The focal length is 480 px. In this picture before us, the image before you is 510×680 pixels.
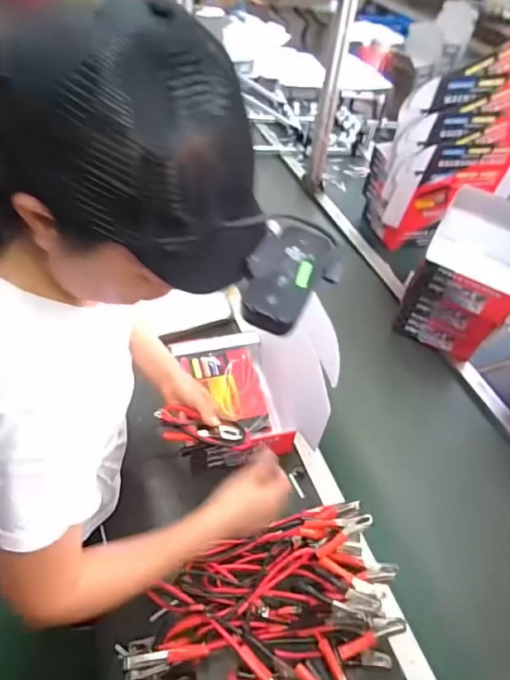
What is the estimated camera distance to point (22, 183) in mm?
333

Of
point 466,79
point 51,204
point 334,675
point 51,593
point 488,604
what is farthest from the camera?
point 466,79

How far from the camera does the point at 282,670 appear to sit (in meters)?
0.651

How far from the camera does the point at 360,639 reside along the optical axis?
0.656 meters

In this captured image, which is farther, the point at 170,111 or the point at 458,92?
the point at 458,92

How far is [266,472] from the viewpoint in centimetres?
66.5

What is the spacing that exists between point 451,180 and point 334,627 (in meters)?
1.130

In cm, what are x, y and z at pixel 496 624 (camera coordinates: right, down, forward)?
(39.5, 46.6, 78.3)

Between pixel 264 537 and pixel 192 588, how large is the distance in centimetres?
13.0

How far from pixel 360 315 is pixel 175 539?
2.399 feet

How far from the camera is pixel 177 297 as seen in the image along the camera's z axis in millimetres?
1094

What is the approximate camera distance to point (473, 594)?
819 millimetres

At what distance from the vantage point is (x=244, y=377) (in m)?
0.940

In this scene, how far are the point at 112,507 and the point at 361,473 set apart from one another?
465 mm

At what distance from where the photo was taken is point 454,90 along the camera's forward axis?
1.083 metres

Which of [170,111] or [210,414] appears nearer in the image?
[170,111]

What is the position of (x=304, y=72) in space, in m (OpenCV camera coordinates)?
(0.232, -1.261, 2.237)

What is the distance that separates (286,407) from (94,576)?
47.2 cm

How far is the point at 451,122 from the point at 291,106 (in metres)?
0.985

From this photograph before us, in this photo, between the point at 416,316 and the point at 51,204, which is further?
the point at 416,316

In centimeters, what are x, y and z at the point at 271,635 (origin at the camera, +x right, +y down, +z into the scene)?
(2.4, 42.0, 67.6)

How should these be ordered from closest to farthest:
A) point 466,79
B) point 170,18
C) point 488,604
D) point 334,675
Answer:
1. point 170,18
2. point 334,675
3. point 488,604
4. point 466,79

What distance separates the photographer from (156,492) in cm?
86.5
